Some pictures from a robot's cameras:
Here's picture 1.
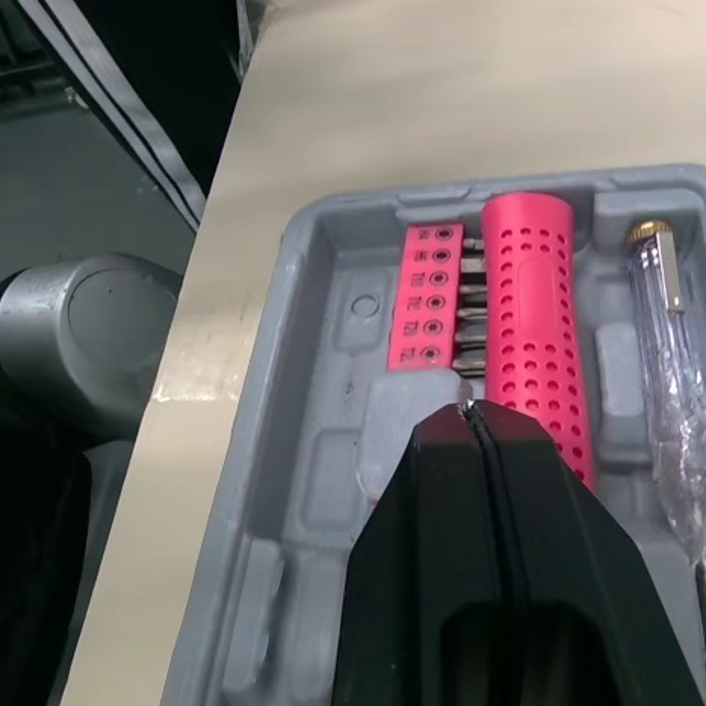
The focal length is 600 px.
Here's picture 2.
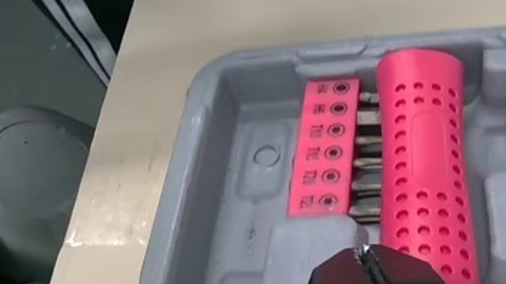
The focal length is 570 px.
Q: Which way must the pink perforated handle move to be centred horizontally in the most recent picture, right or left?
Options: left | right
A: left
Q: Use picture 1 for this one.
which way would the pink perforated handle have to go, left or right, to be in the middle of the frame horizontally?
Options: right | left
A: left
